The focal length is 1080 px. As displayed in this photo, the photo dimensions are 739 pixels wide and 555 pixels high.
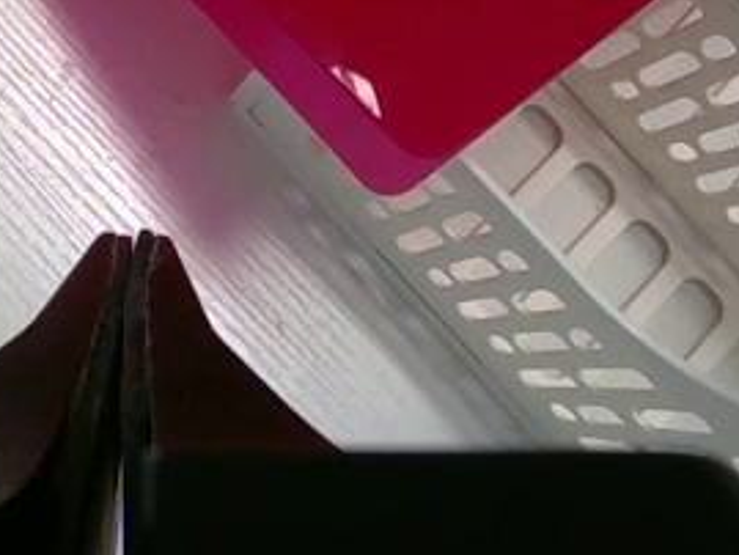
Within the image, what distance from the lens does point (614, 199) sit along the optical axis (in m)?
0.341

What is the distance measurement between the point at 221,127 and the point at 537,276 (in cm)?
10.6

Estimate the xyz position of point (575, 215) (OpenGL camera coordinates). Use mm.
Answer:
(60, 19, -338)

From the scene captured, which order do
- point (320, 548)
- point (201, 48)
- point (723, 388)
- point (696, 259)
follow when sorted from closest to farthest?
point (320, 548)
point (723, 388)
point (201, 48)
point (696, 259)

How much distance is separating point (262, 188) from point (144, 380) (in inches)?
8.65

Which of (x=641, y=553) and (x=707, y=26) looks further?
(x=707, y=26)

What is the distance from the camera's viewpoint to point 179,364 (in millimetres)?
98

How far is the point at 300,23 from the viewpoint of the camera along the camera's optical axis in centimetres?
22.2

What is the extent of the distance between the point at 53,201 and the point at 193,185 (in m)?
0.040

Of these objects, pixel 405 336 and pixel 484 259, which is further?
pixel 405 336

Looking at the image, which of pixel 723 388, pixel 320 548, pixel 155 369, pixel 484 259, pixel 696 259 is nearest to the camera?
pixel 320 548

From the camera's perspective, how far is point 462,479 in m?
0.036

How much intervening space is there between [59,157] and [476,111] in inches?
5.21

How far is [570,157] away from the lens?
338mm

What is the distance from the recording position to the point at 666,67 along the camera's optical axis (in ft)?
0.988

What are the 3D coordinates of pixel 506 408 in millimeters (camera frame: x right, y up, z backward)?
(38, -36, -327)

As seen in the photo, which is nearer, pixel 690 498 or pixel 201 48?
pixel 690 498

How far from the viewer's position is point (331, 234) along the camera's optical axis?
1.039 feet

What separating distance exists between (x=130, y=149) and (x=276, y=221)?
0.047 m

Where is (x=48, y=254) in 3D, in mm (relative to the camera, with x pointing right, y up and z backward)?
(-89, 6, -290)

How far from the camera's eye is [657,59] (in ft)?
0.983

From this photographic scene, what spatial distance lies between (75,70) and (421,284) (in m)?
0.115

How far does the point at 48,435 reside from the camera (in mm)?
80
